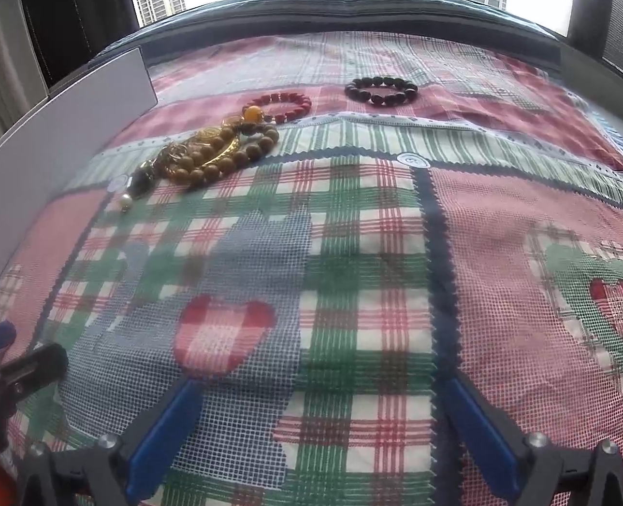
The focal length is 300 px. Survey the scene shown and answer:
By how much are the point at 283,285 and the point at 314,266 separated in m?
0.02

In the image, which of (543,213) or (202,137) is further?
(202,137)

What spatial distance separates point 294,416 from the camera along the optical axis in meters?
0.10

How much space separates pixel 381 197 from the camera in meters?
0.16

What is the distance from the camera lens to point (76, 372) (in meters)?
0.11

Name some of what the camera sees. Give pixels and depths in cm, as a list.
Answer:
- cloth [375,226]: 14.9 cm

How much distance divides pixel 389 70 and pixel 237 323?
37.7 centimetres

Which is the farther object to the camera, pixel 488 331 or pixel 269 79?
pixel 269 79

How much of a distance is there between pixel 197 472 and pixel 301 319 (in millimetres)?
78

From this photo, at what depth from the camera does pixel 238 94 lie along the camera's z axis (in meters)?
0.31

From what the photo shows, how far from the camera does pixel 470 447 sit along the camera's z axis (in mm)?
72

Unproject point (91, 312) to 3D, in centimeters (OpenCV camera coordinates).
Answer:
(-13.0, 3.0, 13.7)

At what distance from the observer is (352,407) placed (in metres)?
0.10

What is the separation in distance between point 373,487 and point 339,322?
0.07 m

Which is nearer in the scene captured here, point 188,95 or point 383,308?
point 383,308

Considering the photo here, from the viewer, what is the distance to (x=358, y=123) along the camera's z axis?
225 millimetres

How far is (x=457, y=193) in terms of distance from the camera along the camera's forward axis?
163mm

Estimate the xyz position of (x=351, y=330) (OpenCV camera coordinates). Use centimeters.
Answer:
(1.6, 3.2, 11.8)
